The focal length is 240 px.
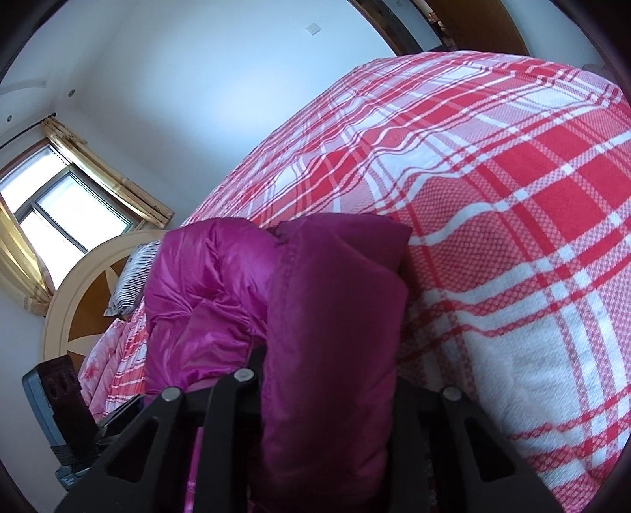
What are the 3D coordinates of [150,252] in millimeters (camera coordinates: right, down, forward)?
(-998, -107, 1290)

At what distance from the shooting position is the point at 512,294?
68 millimetres

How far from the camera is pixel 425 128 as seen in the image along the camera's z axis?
0.562ft

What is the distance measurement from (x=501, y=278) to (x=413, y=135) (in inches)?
6.38

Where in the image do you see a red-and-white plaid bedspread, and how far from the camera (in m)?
(512,236), 0.077 m

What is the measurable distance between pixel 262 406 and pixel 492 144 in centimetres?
18.6

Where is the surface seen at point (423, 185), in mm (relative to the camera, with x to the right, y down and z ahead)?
(72, -52, 131)

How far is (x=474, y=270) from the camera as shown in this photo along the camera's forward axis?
0.288 feet

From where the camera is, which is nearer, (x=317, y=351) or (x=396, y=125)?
(x=317, y=351)

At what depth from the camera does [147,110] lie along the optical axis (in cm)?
153.6

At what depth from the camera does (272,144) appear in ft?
2.498

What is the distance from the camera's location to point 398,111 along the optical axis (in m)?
0.233

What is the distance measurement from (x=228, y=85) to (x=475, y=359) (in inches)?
90.08

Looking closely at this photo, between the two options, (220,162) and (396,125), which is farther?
(220,162)

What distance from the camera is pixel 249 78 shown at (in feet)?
4.955

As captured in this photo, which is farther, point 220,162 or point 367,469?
point 220,162

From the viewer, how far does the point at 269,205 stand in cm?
35.0

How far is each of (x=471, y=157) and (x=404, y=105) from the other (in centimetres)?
18.2
